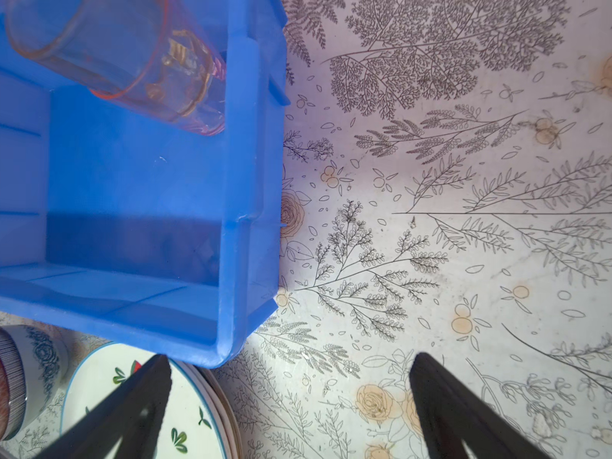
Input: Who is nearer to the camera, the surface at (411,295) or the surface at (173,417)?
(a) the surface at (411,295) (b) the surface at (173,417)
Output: a
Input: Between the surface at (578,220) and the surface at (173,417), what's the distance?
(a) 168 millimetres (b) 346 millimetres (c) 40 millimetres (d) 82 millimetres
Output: b
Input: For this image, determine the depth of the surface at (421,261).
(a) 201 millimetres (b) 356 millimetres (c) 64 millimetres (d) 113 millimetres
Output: a
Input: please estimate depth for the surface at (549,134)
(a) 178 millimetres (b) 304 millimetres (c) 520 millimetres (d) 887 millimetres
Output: a
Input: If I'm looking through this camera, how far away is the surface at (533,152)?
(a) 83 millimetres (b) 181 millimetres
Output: b
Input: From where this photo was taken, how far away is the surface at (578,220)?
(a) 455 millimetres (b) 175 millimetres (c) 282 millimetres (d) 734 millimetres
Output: b
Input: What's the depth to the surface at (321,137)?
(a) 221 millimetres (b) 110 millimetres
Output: a
